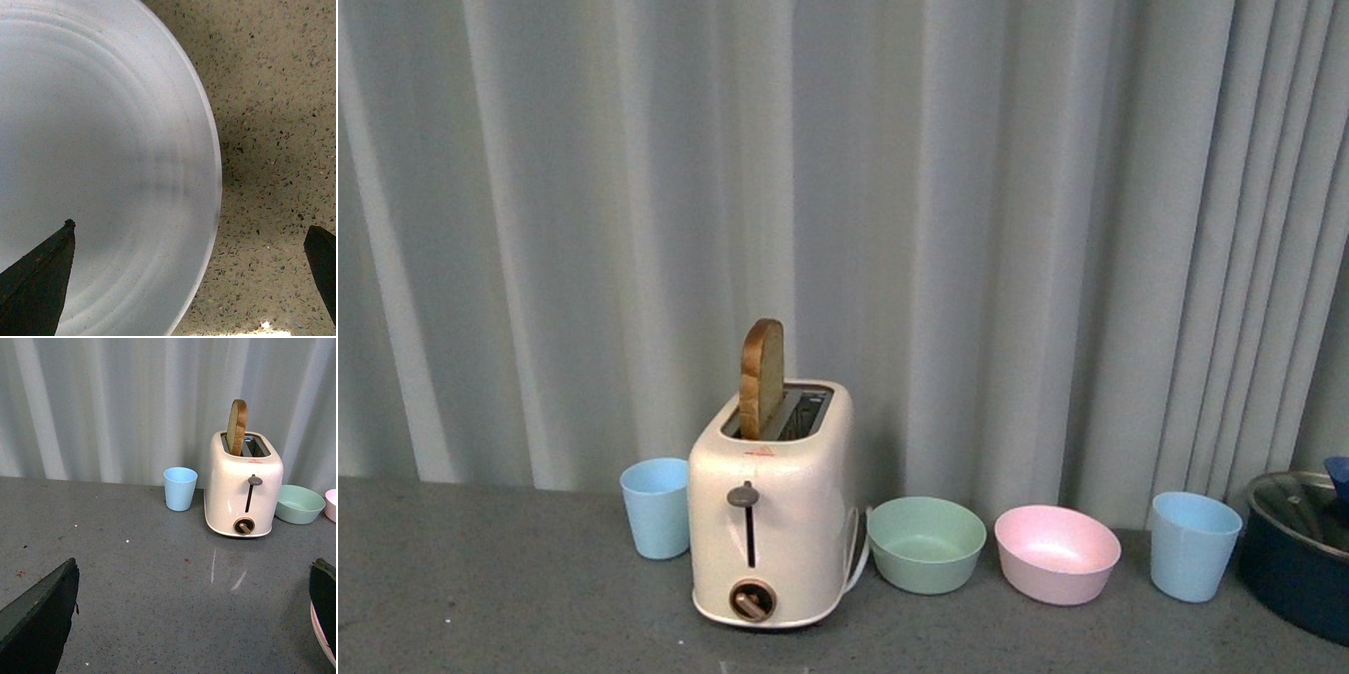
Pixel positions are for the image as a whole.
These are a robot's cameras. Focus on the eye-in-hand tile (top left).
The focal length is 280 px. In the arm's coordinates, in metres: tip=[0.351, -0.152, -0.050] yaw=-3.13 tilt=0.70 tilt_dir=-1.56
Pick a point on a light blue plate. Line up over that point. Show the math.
Light blue plate: pixel (66, 119)
Spot straight below the gripper: (179, 230)
Offset right in the image ≈ -0.059 m
Offset up in the image ≈ 0.057 m
Image right, in the arm's axes = (cos(yaw), sin(yaw)) = (cos(-3.13), sin(-3.13)) = (-1.000, -0.012)
Image up, in the arm's axes = (-sin(yaw), cos(yaw)) = (0.012, -1.000)
Move = offset right · image right + offset up · image up = -0.059 · (-1.000, -0.012) + 0.057 · (0.012, -1.000) = (0.060, -0.056) m
Target = tip + move = (0.351, -0.152) + (0.060, -0.056) = (0.411, -0.208) m
Distance to move = √(0.060² + (-0.056)²) = 0.082 m
Lined up to begin with (within 0.02 m)? 0.082 ≥ 0.02, so no
